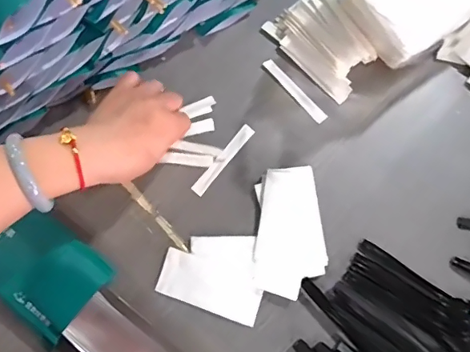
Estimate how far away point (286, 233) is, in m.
0.462
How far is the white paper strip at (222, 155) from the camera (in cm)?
50.1
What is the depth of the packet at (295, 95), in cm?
53.0
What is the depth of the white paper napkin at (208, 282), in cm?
45.7
